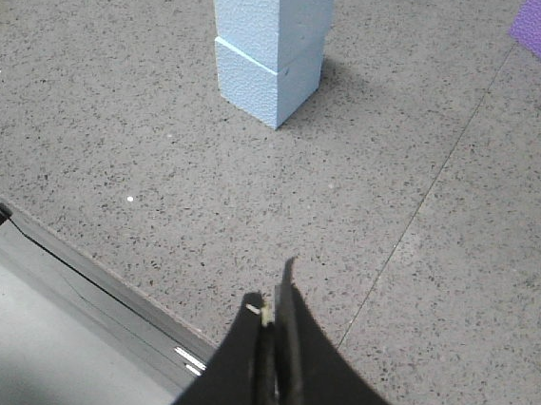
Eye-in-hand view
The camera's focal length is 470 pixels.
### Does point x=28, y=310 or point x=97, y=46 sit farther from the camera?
point x=28, y=310

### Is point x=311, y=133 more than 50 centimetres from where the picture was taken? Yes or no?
no

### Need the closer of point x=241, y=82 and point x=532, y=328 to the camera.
point x=532, y=328

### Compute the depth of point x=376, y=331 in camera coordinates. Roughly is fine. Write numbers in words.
twenty-nine centimetres

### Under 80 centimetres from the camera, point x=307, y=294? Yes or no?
yes

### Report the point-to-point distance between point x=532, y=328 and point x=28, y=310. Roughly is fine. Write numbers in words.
one hundred ten centimetres

